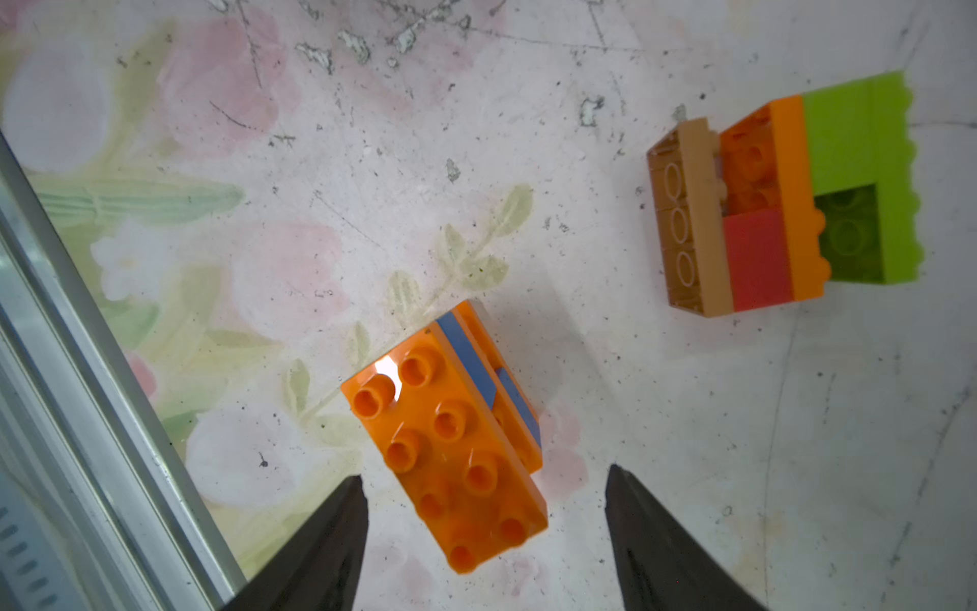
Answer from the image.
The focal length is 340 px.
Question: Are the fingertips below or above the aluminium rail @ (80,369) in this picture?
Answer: below

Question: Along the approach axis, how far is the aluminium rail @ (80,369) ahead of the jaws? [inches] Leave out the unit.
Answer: 3.5

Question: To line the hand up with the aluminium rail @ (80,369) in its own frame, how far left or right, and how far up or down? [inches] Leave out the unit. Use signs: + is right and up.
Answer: [-8.8, -1.2]

